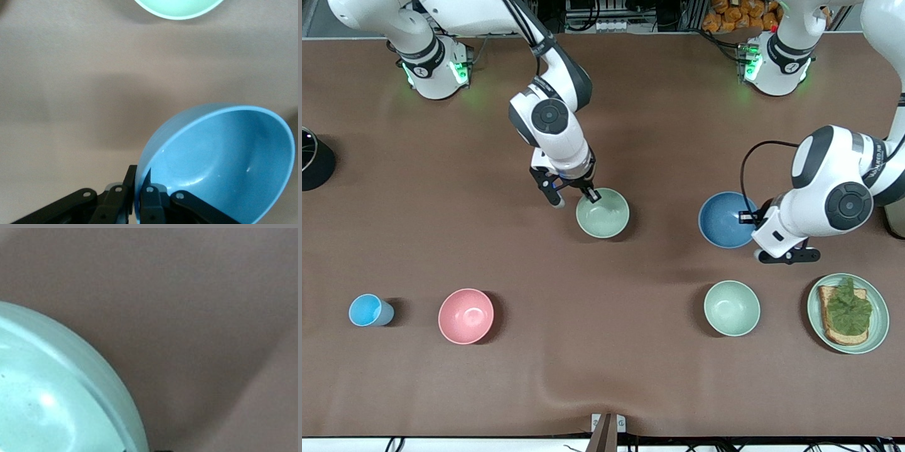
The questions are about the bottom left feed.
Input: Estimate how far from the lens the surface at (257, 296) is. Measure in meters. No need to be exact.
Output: Approx. 0.19 m
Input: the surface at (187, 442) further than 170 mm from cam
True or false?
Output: True
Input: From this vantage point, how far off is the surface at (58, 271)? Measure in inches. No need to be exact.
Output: Approx. 8 in
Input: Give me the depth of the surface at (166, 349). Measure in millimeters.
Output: Approx. 206 mm
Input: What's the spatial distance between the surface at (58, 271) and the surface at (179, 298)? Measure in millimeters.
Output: Approx. 57 mm
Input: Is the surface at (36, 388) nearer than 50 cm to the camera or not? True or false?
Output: True
